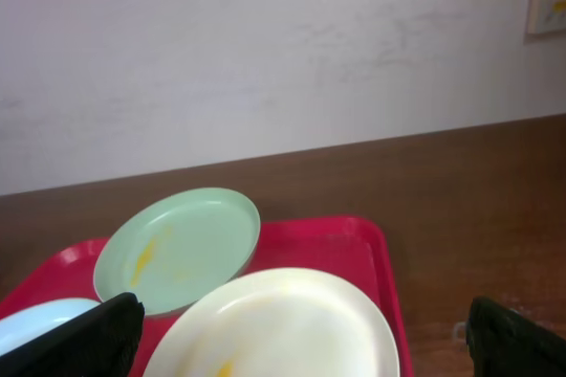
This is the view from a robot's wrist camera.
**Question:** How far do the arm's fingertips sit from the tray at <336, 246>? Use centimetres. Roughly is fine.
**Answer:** 29

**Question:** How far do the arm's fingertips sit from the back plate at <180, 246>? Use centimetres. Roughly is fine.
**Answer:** 34

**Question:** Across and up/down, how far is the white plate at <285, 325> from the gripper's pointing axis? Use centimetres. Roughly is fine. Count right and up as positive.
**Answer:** (-1, -16)

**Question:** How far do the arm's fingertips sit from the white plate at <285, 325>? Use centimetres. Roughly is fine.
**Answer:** 21

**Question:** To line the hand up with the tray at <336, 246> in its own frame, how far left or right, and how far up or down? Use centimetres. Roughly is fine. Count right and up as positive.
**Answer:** (4, -14)

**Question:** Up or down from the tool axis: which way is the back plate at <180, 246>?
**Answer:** down

